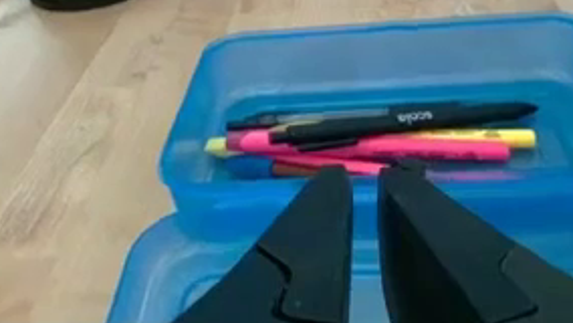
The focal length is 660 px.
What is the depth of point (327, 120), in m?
0.332
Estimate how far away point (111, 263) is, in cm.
29.6
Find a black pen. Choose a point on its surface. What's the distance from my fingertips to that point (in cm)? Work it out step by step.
Where the fingertips would meet: at (354, 184), depth ≈ 11.0 cm
Black pen: at (335, 132), depth ≈ 32.4 cm
Ahead = object depth − fingertip depth = 32.4 − 11.0 = 21.4 cm
Right of the fingertips ≈ 1.1 cm
Down from the fingertips ≈ 1.2 cm
Distance = √(ahead² + right² + down²) = √(21.4² + 1.1² + 1.2²) = 21.5 cm
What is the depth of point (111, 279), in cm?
28.8
